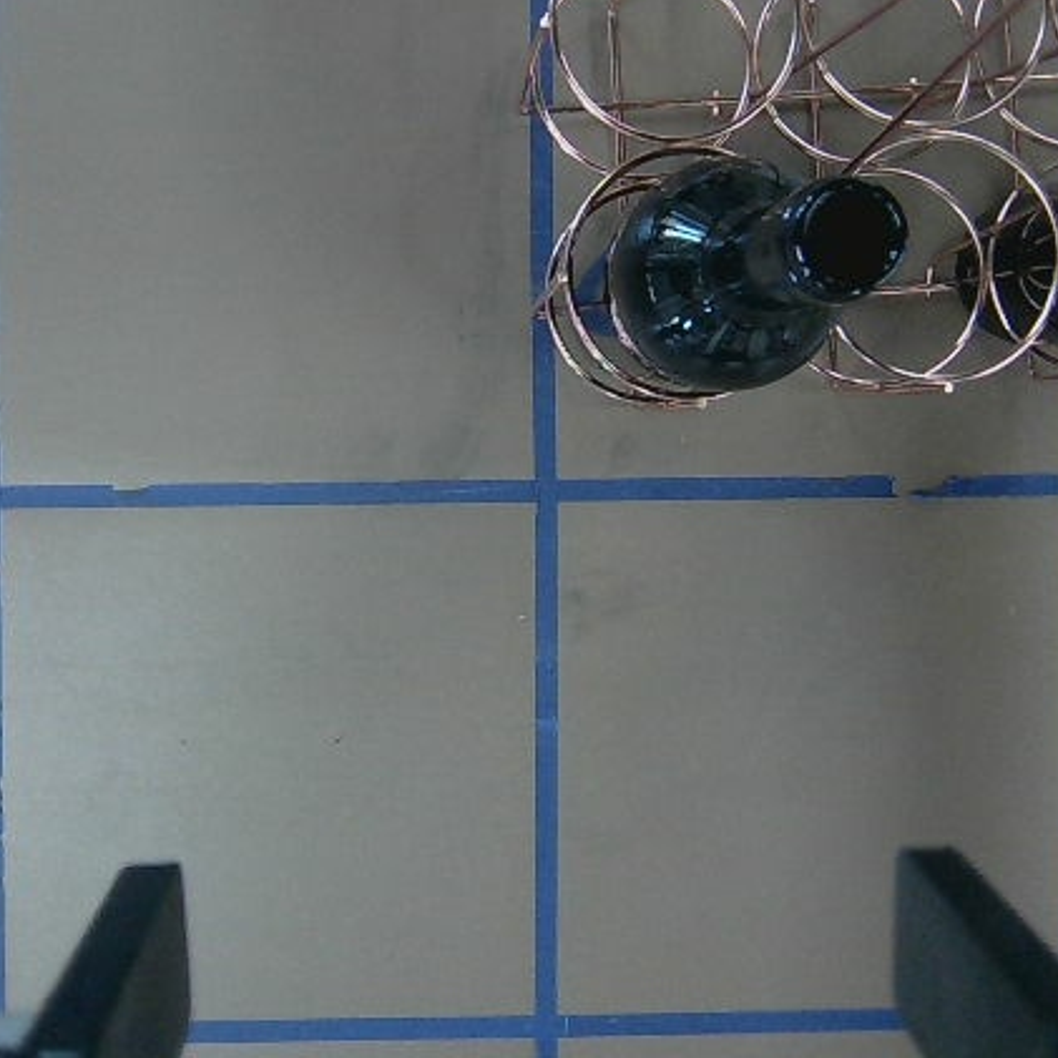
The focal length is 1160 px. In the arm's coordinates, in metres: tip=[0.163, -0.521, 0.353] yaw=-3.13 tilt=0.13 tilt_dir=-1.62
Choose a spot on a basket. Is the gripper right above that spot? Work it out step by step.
Basket: at (664, 6)
Going straight down, the gripper lands at: (471, 616)
Gap right in the image ≈ 0.090 m
Gap up in the image ≈ 0.267 m
Image right, in the arm's axes = (cos(yaw), sin(yaw)) = (cos(-3.13), sin(-3.13)) = (-1.000, -0.012)
Image up, in the arm's axes = (-sin(yaw), cos(yaw)) = (0.012, -1.000)
Move = gap right × image right + gap up × image up = 0.090 × (-1.000, -0.012) + 0.267 × (0.012, -1.000) = (-0.087, -0.268) m
Target = tip + move = (0.163, -0.521) + (-0.087, -0.268) = (0.076, -0.789) m
Length of the move = √((-0.087)² + (-0.268)²) = 0.282 m
Lined up (within 0.02 m)? 0.282 ≥ 0.02, so no
